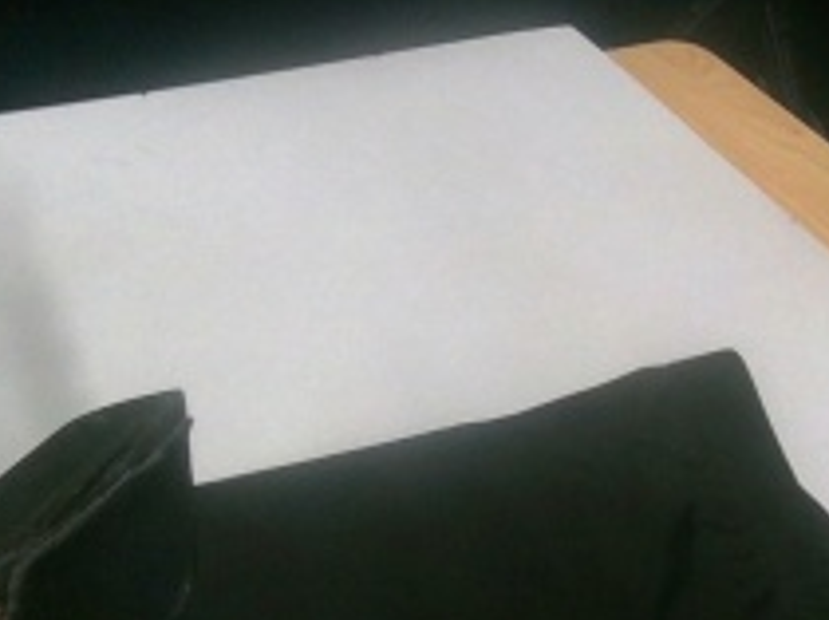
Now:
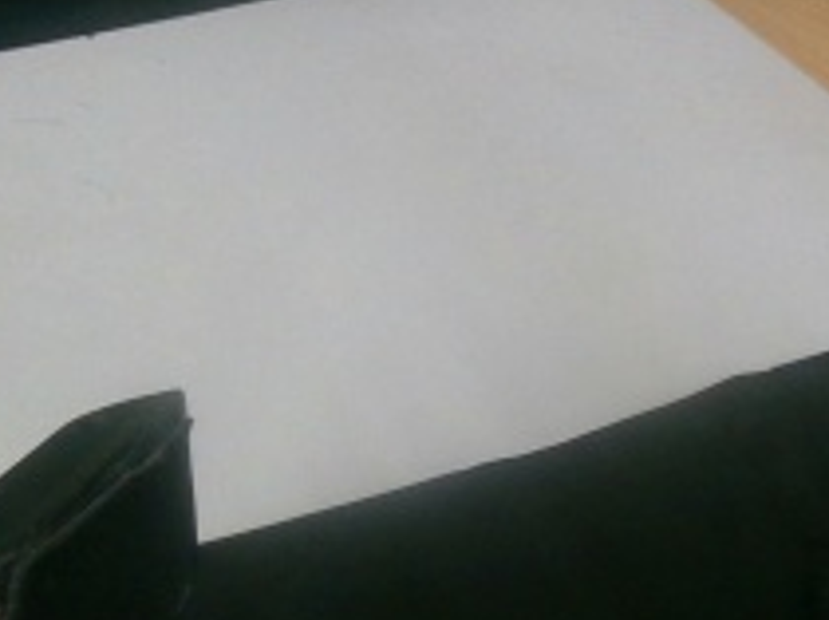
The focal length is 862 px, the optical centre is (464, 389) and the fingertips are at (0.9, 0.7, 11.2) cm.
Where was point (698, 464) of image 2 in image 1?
[611, 430]
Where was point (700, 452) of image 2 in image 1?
[613, 421]
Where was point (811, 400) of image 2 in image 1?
[697, 390]
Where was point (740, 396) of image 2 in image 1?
[644, 384]
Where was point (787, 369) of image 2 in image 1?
[679, 365]
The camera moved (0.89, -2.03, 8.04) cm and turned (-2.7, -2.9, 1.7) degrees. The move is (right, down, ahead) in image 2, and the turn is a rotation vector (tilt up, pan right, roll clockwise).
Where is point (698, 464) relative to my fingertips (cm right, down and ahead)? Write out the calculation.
Same point in image 1: (611, 430)
Lens distortion: small
Corrected for the turn = (611, 430) rotated by (2.7, 2.9, -1.7) degrees = (657, 384)
Parallax in y = 384 - 464 = -80 px
Pixels from centre = 384 - 389 = -5 px
Depth = (focal length * move down - pixels from centre * move ahead) / parallax = (862 * (-2.03) - (-5) * 8.04) / (-80) = (-1749.86 - (-40.2)) / (-80) = -1709.66 / (-80) = 21.4 cm
Right of the camera = (x - centre x) * depth / focal length = (698 - 464) * 21.4 / 862 = 5.8 cm
Down from the camera = (y - centre y) * depth / focal length = (464 - 389) * 21.4 / 862 = 1.9 cm
From the fingertips = (right, down, depth) - fingertips = (5.8, 1.9, 21.4) - (0.9, 0.7, 11.2) = (4.9, 1.2, 10.2) cm
Would closing now pinch that exact spot? no
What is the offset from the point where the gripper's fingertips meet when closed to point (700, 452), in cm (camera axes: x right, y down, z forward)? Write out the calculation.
Same point in image 1: (613, 421)
Lens distortion: small
Corrected for the turn = (613, 421) rotated by (2.7, 2.9, -1.7) degrees = (659, 375)
Parallax in y = 375 - 452 = -77 px
Pixels from centre = 375 - 389 = -14 px
Depth = (focal length * move down - pixels from centre * move ahead) / parallax = (862 * (-2.03) - (-14) * 8.04) / (-77) = (-1749.86 - (-112.56)) / (-77) = -1637.3 / (-77) = 21.3 cm
Right of the camera = (x - centre x) * depth / focal length = (700 - 464) * 21.3 / 862 = 5.8 cm
Down from the camera = (y - centre y) * depth / focal length = (452 - 389) * 21.3 / 862 = 1.6 cm
From the fingertips = (right, down, depth) - fingertips = (5.8, 1.6, 21.3) - (0.9, 0.7, 11.2) = (4.9, 0.9, 10.1) cm
Would closing now pinch that exact spot? no
